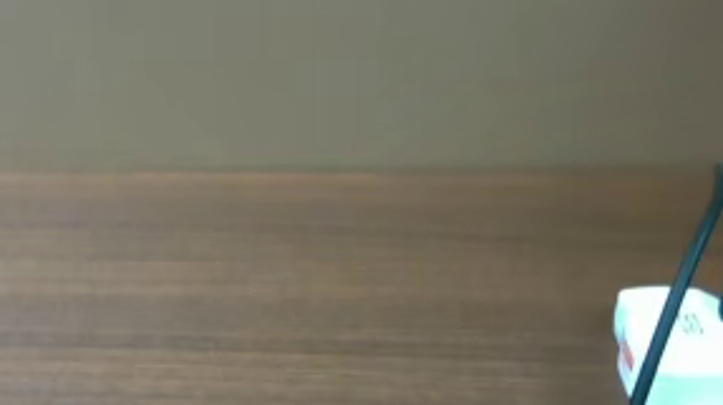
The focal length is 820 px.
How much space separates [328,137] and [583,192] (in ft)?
0.64

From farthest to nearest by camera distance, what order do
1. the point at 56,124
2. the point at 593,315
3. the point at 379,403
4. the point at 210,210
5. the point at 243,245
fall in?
1. the point at 56,124
2. the point at 210,210
3. the point at 243,245
4. the point at 593,315
5. the point at 379,403

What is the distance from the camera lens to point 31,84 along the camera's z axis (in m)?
0.62

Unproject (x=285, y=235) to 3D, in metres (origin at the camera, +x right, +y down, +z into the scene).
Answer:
(-0.050, 0.022, 0.545)

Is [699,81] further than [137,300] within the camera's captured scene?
Yes

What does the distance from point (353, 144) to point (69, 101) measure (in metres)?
0.22

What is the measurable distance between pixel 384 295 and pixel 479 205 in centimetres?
13.6

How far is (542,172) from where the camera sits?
0.63 meters

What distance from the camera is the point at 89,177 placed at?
63.7 centimetres

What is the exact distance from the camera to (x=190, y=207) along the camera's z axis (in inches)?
22.97

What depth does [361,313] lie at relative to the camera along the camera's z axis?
1.506ft

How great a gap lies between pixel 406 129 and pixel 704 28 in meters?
0.23

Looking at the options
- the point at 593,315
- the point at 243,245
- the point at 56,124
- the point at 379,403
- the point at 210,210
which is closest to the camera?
the point at 379,403

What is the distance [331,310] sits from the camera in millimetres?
462

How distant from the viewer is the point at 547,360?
41.8 cm

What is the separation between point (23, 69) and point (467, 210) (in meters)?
0.35

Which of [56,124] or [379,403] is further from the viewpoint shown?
[56,124]

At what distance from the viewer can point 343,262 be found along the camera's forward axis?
509 mm

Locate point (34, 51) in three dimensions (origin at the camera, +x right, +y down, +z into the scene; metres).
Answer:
(-0.244, -0.113, 0.606)

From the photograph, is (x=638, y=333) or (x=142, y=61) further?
(x=142, y=61)

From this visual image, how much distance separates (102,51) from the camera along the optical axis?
1.984 ft

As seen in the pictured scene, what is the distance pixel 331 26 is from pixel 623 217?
247 mm

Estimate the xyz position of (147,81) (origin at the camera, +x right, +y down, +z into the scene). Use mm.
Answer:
(-161, -91, 615)
